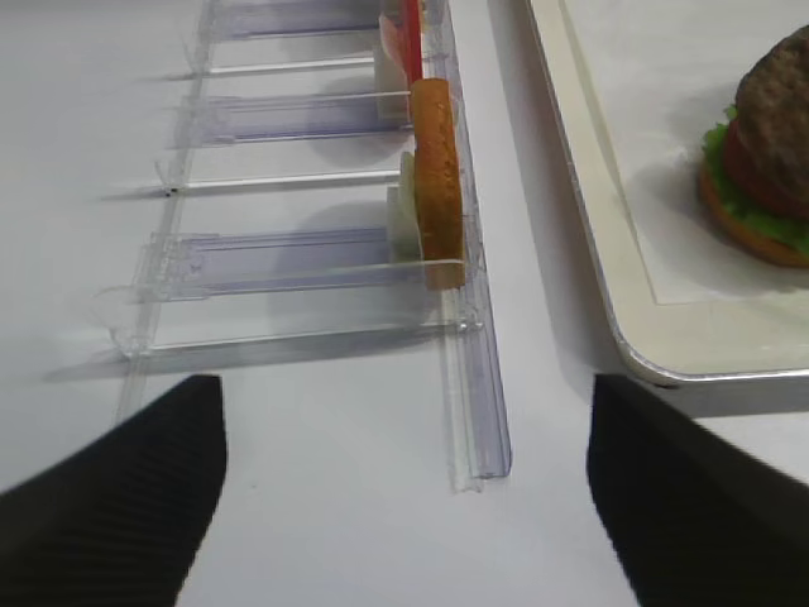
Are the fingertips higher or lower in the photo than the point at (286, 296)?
lower
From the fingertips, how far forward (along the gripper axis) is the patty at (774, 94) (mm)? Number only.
239
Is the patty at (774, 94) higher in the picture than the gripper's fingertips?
yes
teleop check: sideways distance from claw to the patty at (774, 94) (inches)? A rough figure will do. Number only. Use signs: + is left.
-8
